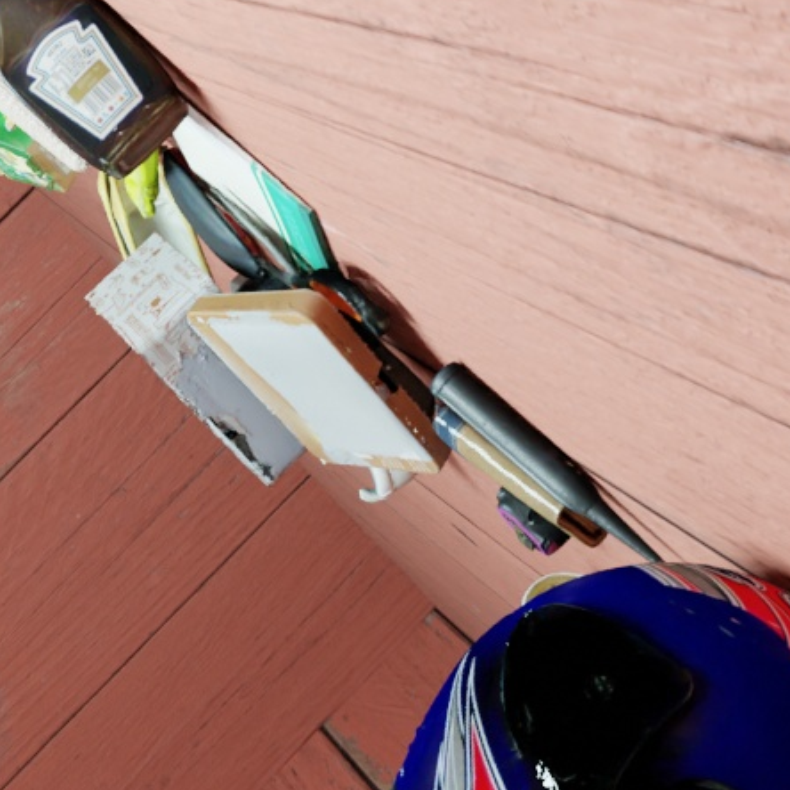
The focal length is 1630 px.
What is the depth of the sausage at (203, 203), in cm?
130.1
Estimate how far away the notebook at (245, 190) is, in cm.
113.8
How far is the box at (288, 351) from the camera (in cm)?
118.1
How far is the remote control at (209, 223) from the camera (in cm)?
120.1
